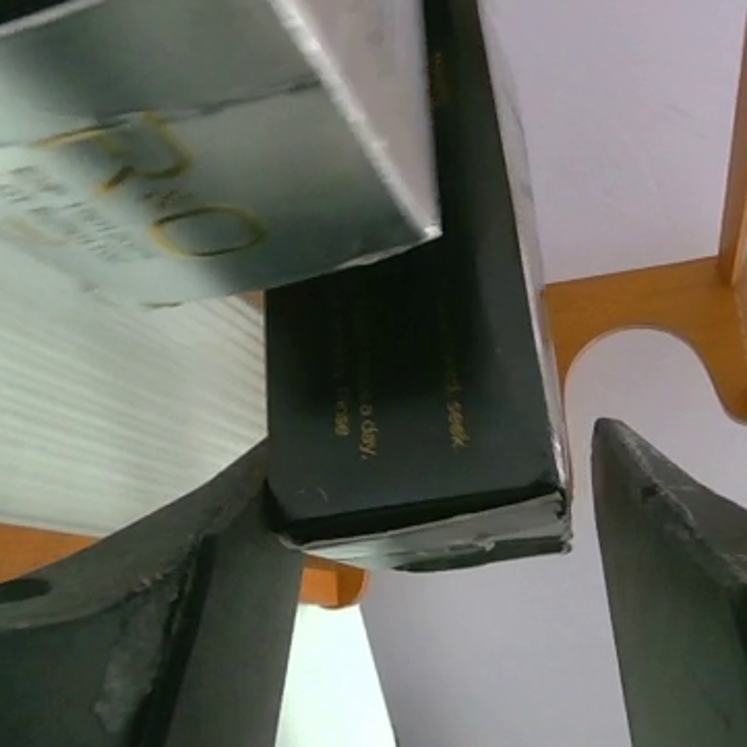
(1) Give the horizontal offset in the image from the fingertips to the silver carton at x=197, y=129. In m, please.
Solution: Left: 0.019m
